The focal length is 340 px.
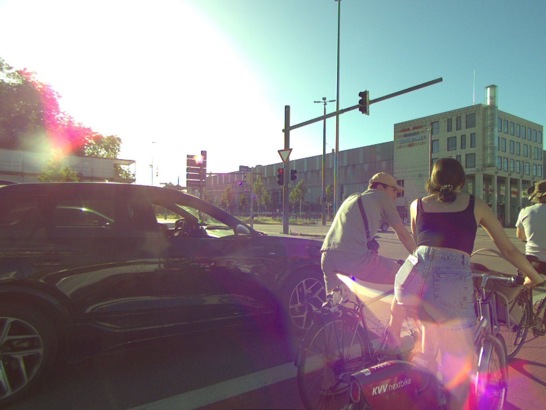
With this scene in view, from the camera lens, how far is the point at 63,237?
272cm

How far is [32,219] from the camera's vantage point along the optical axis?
9.17 ft

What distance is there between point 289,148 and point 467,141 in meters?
58.1

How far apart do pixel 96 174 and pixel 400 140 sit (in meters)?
59.0

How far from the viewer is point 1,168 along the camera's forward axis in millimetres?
39210

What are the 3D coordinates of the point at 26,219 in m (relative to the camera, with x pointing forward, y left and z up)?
(2.73, 2.02, -0.11)

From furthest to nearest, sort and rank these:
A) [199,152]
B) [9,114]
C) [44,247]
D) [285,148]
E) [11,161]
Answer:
[9,114] → [11,161] → [199,152] → [285,148] → [44,247]

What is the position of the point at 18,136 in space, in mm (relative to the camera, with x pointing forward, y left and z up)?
(45319, 34433, 8865)

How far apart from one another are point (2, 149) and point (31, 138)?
48.5 feet

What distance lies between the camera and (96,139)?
63.4 meters

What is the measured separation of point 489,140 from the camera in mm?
59819

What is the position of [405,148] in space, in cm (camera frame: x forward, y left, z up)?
(7187, -2815, 1156)

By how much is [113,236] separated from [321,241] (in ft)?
5.98

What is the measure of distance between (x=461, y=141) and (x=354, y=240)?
70630 millimetres

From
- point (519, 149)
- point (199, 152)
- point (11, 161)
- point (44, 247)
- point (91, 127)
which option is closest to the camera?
point (44, 247)

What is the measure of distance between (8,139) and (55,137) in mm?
10353

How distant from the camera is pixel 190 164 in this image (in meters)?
32.5

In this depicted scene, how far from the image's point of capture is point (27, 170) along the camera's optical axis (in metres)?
40.6

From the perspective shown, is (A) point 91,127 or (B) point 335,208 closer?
(B) point 335,208

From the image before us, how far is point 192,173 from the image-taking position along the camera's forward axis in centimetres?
3288

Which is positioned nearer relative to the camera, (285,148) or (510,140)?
(285,148)

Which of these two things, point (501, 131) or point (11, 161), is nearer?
point (11, 161)

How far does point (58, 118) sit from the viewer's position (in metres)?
48.8
